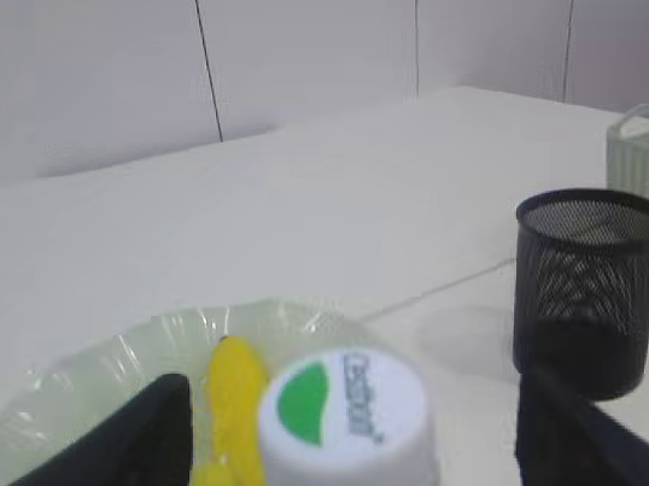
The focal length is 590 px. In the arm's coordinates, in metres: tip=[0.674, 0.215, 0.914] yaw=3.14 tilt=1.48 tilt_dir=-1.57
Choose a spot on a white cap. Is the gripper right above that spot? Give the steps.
White cap: at (343, 410)
Where the gripper would land: (356, 412)
Offset right in the picture ≈ -0.002 m
Offset up in the picture ≈ -0.014 m
Picture right, in the arm's axes = (cos(yaw), sin(yaw)) = (cos(3.14), sin(3.14)) = (-1.000, 0.002)
Picture up, in the arm's axes = (-sin(yaw), cos(yaw)) = (-0.002, -1.000)
Move = offset right * picture right + offset up * picture up = -0.002 * (-1.000, 0.002) + (-0.014) * (-0.002, -1.000) = (0.002, 0.014) m
Target = tip + move = (0.674, 0.215) + (0.002, 0.014) = (0.676, 0.229) m
Distance to move = sqrt(0.002^2 + 0.014^2) = 0.014 m
Lined up (within 0.02 m)? 0.014 < 0.02, so yes
